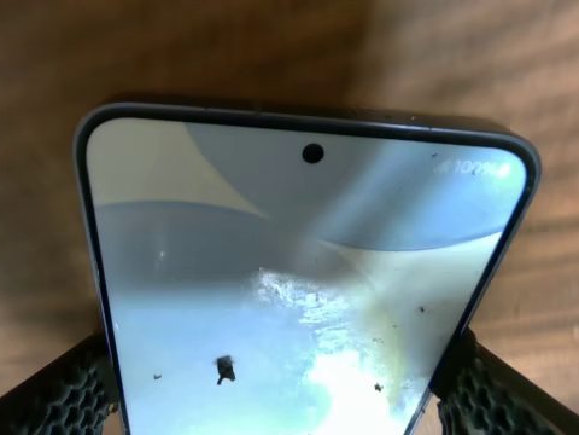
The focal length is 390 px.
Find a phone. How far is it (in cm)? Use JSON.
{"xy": [300, 228], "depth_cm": 6.5}
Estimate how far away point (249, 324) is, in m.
0.077
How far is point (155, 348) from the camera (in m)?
0.081
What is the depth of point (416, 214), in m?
0.064
